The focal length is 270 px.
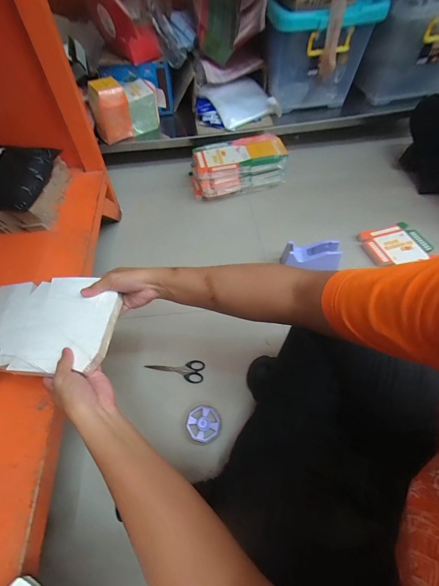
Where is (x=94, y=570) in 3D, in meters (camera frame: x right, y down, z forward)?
(-0.232, 0.515, 0.434)

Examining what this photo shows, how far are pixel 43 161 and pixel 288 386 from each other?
815mm

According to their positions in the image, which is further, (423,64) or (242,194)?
(423,64)

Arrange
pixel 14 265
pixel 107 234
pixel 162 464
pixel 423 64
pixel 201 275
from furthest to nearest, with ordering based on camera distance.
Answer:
pixel 423 64, pixel 107 234, pixel 14 265, pixel 201 275, pixel 162 464

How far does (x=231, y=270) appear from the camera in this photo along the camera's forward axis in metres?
0.42

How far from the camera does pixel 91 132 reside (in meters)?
0.77

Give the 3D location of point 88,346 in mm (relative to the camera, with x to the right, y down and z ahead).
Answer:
(-207, 85, 397)

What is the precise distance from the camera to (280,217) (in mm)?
1156

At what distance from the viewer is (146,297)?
472 mm

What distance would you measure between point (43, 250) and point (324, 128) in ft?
3.88

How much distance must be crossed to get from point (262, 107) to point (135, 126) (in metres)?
0.50

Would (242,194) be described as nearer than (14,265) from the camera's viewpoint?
No

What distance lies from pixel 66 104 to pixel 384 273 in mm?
833

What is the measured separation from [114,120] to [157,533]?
1195 millimetres

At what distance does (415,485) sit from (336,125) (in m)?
1.31

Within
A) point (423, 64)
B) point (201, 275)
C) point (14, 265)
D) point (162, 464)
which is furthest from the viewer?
point (423, 64)

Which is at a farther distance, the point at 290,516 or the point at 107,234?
the point at 107,234

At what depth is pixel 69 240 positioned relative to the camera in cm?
65.5

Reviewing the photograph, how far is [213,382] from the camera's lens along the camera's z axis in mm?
639

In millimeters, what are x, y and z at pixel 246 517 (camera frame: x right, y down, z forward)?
(48, 416, 462)

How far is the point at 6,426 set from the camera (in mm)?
409

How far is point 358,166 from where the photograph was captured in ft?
3.76

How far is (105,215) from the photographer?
2.712ft
